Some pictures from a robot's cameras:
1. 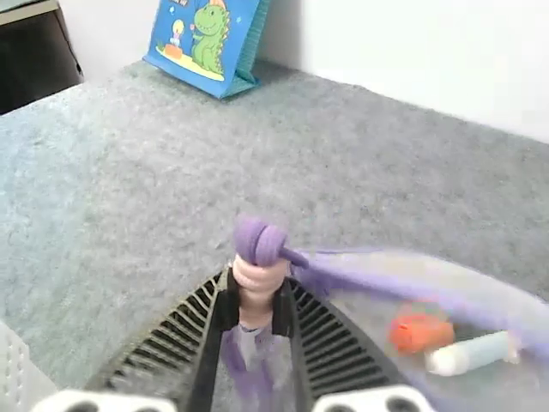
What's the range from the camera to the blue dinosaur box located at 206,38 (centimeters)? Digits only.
55.6
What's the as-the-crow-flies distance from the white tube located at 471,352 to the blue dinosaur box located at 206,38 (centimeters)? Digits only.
51.0
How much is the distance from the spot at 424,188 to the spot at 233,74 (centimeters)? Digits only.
30.5
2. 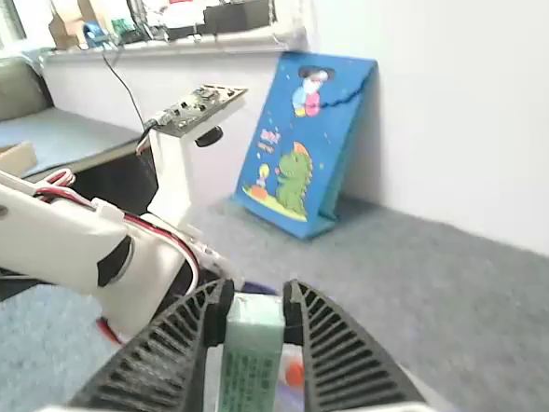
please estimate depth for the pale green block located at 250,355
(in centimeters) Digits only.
11.3
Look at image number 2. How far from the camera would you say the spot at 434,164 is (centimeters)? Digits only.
57.0
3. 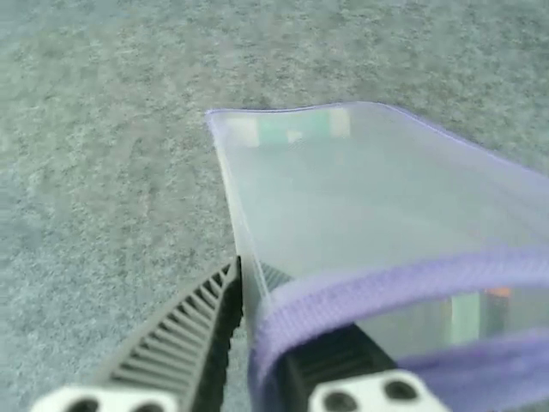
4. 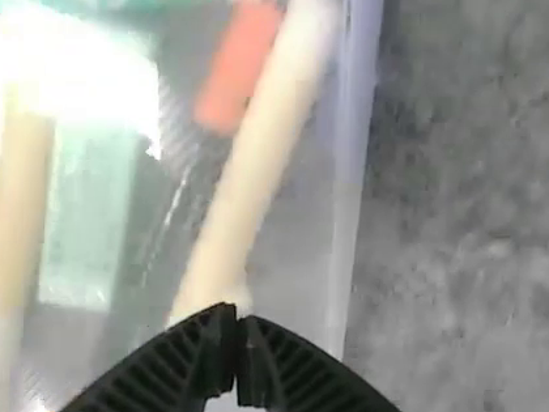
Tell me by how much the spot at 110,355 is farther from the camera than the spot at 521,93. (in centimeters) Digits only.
2.9
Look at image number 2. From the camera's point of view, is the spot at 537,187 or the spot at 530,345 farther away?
spot at 537,187
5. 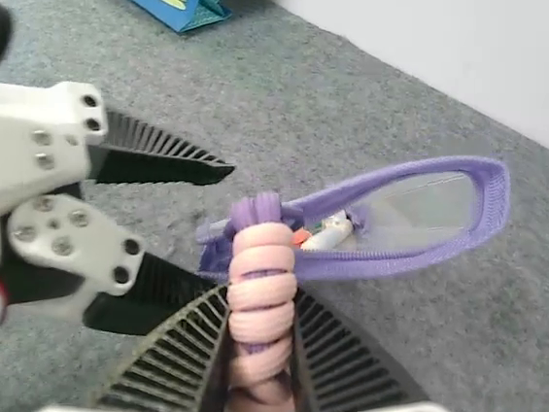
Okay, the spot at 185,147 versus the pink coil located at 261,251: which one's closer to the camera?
pink coil located at 261,251
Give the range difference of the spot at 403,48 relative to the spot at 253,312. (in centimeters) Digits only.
40.3
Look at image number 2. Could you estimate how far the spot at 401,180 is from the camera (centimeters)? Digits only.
62.5
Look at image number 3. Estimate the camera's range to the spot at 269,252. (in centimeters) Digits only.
21.5
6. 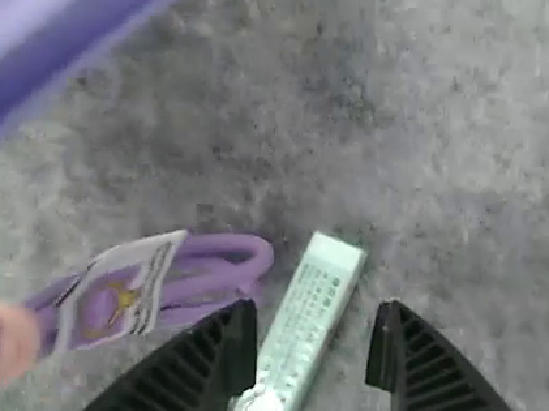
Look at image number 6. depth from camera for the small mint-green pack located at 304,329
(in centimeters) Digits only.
17.0
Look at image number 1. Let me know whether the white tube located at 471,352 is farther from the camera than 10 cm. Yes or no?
yes
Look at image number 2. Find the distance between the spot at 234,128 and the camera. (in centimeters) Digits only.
94.4
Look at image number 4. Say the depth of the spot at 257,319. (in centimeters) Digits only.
12.1
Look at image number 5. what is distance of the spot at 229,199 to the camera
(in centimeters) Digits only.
38.4
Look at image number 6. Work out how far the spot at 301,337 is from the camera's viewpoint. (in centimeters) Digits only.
17.0
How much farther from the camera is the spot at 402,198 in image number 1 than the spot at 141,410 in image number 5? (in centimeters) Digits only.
31.0
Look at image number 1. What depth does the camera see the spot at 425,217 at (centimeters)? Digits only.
36.6
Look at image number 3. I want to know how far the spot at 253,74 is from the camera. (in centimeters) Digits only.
29.2
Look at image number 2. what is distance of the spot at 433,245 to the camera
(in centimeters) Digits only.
52.5
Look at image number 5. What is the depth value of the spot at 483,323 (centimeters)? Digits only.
32.7
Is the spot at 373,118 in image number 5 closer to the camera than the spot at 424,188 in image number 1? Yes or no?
no
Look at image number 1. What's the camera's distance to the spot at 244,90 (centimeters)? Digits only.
56.8
